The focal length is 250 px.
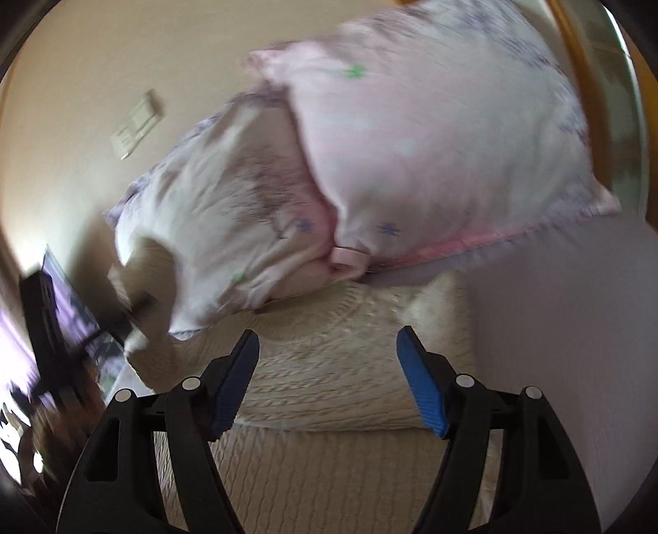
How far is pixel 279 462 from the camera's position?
0.181m

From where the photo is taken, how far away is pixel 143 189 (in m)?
0.355

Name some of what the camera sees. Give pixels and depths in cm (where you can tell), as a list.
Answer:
- screen [61, 320]
- pale lilac bed sheet [555, 328]
- light switch [137, 123]: 37.8 cm
- cream cable-knit garment [329, 369]
- wooden headboard [584, 61]

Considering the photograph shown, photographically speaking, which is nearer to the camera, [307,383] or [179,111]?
[307,383]

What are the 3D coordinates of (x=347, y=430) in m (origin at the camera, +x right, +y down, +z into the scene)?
(0.017, 0.139, 0.184)

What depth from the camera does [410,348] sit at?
9.9cm

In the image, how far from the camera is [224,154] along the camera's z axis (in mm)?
295

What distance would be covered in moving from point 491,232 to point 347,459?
0.277m

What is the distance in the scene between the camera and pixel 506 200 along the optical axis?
0.728 feet

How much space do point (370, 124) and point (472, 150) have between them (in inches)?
4.17

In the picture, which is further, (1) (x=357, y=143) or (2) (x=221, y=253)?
(2) (x=221, y=253)

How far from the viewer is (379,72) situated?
199 millimetres

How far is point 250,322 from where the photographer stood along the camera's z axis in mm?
341

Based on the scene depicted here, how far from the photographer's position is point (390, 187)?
25.1 centimetres

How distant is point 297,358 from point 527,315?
239 mm

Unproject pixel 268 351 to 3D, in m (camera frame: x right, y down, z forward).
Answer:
(-0.070, 0.102, 0.291)

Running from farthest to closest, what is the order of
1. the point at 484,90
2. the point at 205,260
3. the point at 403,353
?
the point at 205,260, the point at 484,90, the point at 403,353

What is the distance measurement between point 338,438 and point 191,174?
36.4cm
